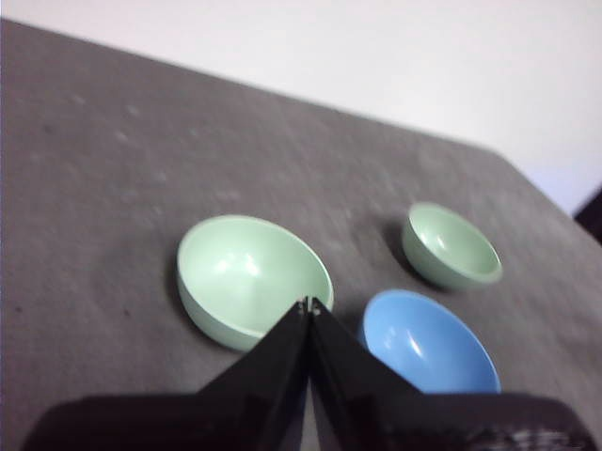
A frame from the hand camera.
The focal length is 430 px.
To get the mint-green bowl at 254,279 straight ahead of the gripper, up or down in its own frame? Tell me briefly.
It's down in the gripper's frame.
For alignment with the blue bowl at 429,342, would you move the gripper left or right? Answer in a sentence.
The blue bowl at 429,342 is positioned to the gripper's right.
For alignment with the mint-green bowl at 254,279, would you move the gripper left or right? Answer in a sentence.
The mint-green bowl at 254,279 is positioned to the gripper's left.
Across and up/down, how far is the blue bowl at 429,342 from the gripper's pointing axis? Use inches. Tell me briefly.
Move the gripper 5 inches right and 8 inches down.
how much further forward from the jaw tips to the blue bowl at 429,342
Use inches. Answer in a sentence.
The forward offset of the blue bowl at 429,342 from the gripper's fingertips along the gripper's axis is 10 inches.
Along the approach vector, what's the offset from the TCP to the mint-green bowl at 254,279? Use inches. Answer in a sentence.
Measured along the approach axis, the fingertips are short of the mint-green bowl at 254,279 by 11 inches.
